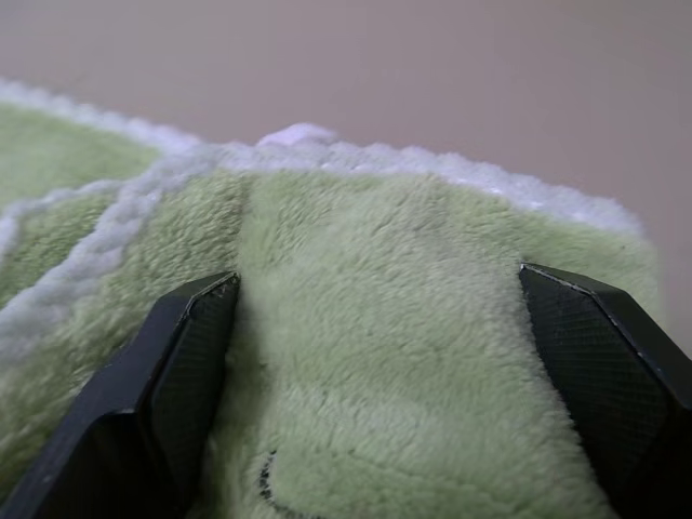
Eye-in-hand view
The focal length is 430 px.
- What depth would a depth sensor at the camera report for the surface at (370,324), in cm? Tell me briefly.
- The camera is separated from the surface at (370,324) by 8.1 cm.
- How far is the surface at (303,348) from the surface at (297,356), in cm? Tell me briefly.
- The straight-line distance between the surface at (303,348) and the surface at (297,356) is 0.2 cm.
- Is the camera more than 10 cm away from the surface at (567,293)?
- Nope
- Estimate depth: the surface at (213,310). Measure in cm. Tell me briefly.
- Measured from the camera, the surface at (213,310) is 8.0 cm away.
